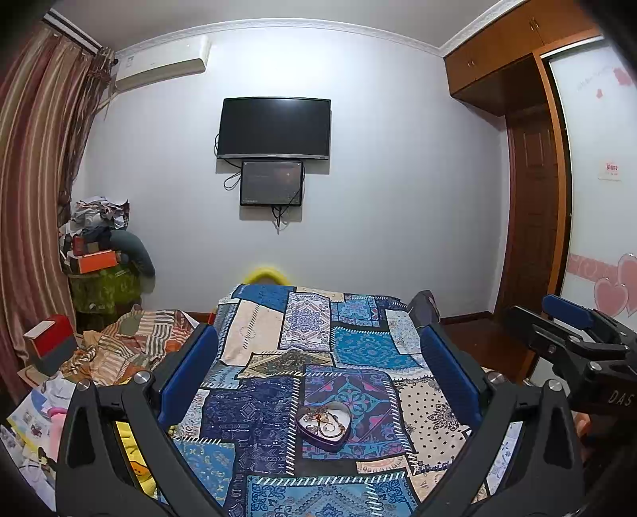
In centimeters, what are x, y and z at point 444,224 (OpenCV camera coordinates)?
(99.7, -25.4, 176.3)

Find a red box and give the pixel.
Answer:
[50, 342]

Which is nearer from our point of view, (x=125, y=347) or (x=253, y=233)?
(x=125, y=347)

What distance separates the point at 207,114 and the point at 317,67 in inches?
34.24

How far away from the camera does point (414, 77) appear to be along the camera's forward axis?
4.911 feet

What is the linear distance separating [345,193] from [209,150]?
3.251ft

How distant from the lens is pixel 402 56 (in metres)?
1.445

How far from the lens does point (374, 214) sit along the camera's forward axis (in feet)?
5.488

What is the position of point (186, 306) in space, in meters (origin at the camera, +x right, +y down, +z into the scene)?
(-1.002, 0.378, 1.623)

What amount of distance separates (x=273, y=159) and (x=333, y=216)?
547mm

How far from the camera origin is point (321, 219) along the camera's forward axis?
163.5 cm

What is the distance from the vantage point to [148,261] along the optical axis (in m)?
1.424

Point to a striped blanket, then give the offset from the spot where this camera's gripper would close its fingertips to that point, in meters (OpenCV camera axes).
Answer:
(135, 342), offset (-0.796, 0.340, 0.660)

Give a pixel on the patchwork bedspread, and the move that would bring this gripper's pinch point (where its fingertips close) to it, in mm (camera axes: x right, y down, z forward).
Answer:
(255, 422), offset (-118, 272, 234)

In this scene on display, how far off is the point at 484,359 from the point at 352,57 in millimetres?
2515

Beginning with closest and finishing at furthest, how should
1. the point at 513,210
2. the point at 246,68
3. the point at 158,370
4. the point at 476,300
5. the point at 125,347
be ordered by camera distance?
the point at 158,370
the point at 125,347
the point at 246,68
the point at 513,210
the point at 476,300

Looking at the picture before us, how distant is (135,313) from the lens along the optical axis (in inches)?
37.93

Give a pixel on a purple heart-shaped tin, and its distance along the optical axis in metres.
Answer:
(325, 426), 0.349 metres

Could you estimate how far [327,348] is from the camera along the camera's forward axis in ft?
2.487

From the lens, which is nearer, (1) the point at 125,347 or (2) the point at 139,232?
(1) the point at 125,347

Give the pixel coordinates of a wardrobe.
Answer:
(534, 191)

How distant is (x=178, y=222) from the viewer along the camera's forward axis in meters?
1.503
